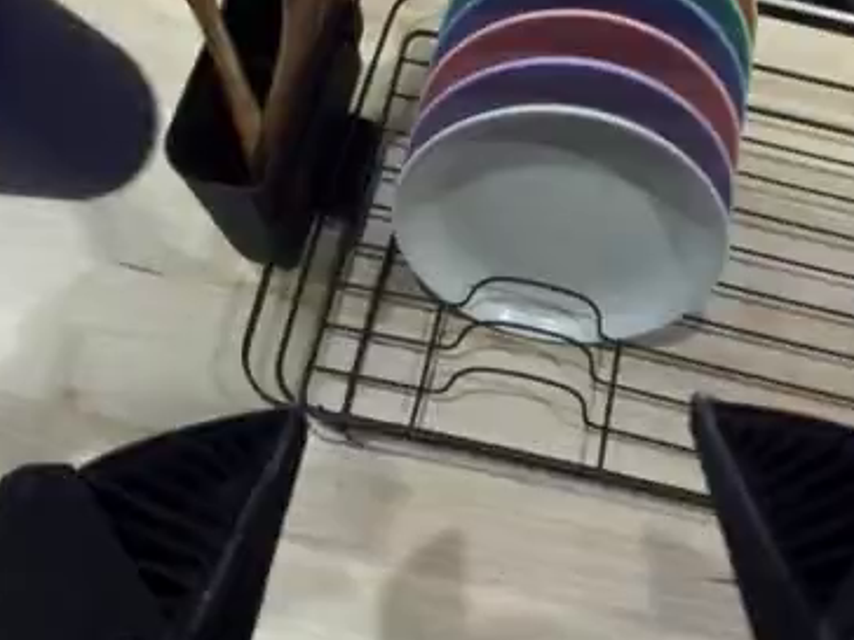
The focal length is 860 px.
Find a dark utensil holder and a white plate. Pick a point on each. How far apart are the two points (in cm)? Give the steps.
Dark utensil holder: pixel (259, 205), depth ≈ 41.5 cm
White plate: pixel (552, 195), depth ≈ 44.7 cm
Difference in the image plane ≈ 14.5 cm
Depth difference = 44.7 − 41.5 = 3.2 cm
Total distance = √(difference in the image plane² + depth difference²) = √(14.5² + 3.2²) = 14.8 cm
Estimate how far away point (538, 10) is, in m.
0.415
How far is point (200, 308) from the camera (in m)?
0.516
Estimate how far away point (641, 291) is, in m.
0.488
